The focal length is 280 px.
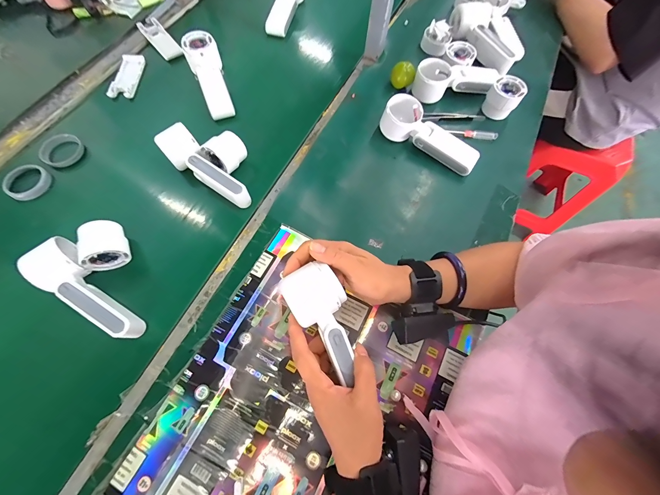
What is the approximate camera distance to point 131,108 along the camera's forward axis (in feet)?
1.671

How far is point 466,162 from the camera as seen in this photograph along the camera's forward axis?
446 millimetres

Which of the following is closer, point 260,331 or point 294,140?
point 260,331

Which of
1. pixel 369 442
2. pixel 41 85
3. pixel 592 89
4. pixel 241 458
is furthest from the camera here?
pixel 592 89

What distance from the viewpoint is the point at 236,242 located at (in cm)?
40.9

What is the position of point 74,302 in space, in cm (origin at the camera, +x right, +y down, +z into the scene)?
(-29.8, 6.4, 33.2)

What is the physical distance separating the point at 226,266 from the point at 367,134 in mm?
320

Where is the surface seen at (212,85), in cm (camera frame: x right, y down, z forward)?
(-20.6, -28.3, 49.9)

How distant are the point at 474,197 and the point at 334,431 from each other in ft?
1.269

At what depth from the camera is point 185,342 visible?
0.348 m

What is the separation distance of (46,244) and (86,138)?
233mm

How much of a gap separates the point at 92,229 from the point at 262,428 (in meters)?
0.327

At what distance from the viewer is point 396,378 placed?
1.134ft

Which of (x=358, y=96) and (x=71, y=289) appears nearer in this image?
(x=71, y=289)

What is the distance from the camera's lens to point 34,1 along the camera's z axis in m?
0.583

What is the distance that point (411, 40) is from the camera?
0.594 metres

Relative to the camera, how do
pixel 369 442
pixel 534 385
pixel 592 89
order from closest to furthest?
pixel 534 385
pixel 369 442
pixel 592 89

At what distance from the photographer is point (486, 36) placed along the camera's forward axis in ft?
1.750

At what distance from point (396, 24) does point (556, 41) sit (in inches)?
13.67

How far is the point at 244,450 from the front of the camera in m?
0.313

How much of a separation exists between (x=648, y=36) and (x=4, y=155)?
1200 millimetres

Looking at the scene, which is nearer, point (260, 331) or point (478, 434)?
point (478, 434)

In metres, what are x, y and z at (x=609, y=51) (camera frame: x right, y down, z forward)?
(0.553, -0.387, 0.563)
